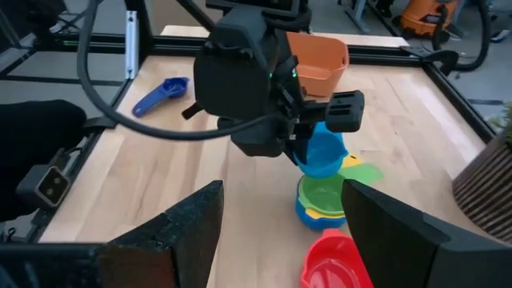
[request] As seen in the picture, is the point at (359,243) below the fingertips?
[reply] Yes.
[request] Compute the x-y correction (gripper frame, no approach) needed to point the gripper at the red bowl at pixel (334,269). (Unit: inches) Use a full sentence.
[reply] To line the gripper up with the red bowl at pixel (334,269) in its own frame, it should move 3.2 inches to the right and 7.7 inches down.
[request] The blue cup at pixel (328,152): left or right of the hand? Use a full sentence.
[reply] To reach the blue cup at pixel (328,152), the hand has to go right.
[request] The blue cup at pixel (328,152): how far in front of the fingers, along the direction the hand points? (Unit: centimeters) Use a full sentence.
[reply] Looking down the gripper's axis, the fingertips are behind the blue cup at pixel (328,152) by 20.1 centimeters.
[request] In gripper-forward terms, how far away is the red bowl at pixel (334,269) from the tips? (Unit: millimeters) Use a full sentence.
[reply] Measured along the approach axis, the fingertips are short of the red bowl at pixel (334,269) by 144 millimeters.
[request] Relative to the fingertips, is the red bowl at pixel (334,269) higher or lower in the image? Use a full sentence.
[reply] In the image, the red bowl at pixel (334,269) appears lower than the fingertips.
